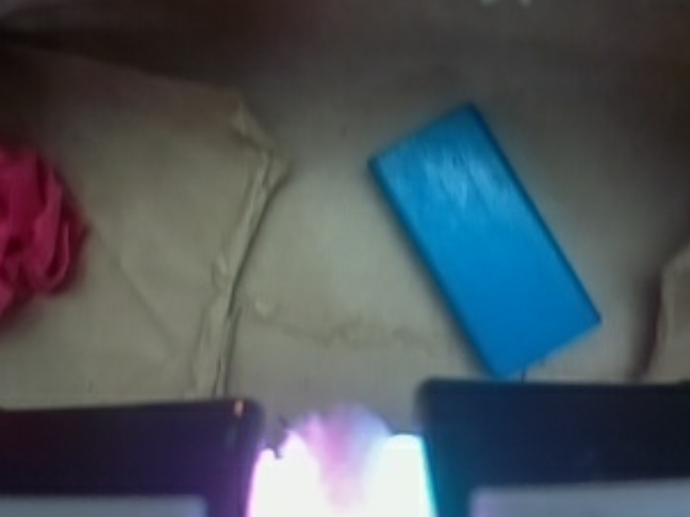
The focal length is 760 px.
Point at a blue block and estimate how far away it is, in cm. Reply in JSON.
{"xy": [511, 288], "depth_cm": 17.1}
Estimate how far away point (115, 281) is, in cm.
19.3
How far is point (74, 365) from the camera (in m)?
0.191
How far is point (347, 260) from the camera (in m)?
0.189
